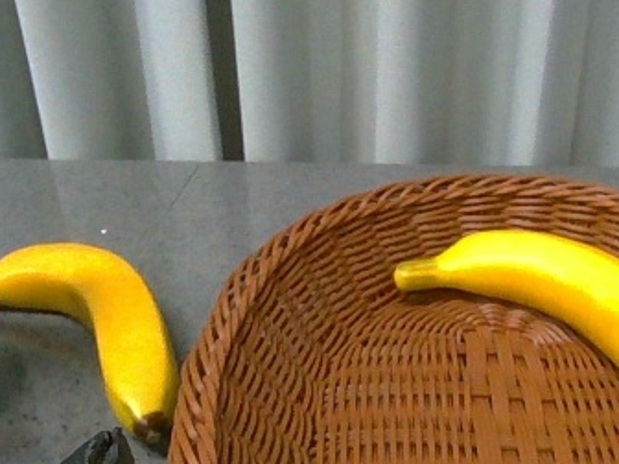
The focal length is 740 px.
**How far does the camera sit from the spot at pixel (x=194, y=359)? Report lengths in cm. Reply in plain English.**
The spot at pixel (x=194, y=359) sits 27.8 cm from the camera.

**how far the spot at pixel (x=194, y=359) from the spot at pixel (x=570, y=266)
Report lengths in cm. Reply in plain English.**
From the spot at pixel (x=194, y=359) to the spot at pixel (x=570, y=266) it is 19.4 cm.

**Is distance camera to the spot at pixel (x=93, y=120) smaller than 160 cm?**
yep

